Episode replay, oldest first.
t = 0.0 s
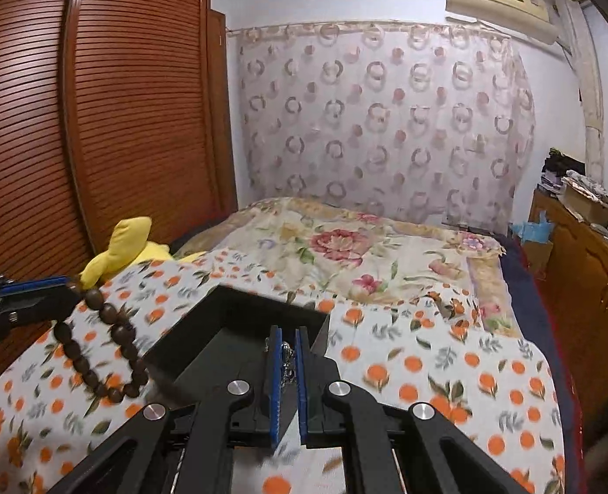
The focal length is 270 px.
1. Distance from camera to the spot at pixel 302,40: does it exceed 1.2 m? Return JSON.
{"answer": true}
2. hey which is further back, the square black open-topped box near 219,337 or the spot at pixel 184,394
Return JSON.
{"answer": "square black open-topped box near 219,337"}
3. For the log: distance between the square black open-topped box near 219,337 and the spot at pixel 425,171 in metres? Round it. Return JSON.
{"answer_m": 1.9}
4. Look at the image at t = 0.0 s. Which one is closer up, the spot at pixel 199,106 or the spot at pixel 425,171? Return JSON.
{"answer": "spot at pixel 199,106"}
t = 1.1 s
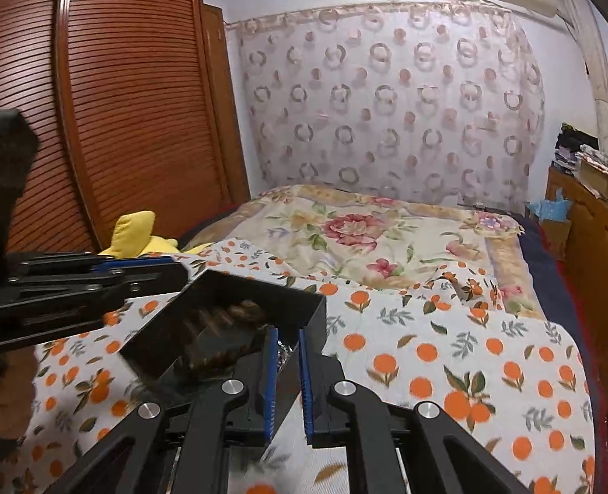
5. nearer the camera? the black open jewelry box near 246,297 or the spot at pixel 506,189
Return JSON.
{"answer": "black open jewelry box near 246,297"}
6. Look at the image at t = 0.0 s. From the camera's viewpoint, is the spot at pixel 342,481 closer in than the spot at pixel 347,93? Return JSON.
{"answer": true}
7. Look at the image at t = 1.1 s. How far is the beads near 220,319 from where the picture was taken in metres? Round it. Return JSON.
{"answer_m": 0.3}
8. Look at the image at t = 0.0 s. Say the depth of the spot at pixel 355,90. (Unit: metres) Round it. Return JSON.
{"answer_m": 1.7}
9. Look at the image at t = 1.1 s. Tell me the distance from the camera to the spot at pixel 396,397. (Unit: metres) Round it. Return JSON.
{"answer_m": 0.2}
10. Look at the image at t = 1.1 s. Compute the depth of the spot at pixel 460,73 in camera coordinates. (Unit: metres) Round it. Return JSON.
{"answer_m": 1.3}
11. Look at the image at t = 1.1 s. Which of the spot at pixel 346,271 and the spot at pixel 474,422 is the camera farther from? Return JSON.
{"answer": "spot at pixel 346,271"}
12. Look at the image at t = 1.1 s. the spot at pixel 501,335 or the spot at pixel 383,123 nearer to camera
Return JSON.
{"answer": "spot at pixel 501,335"}
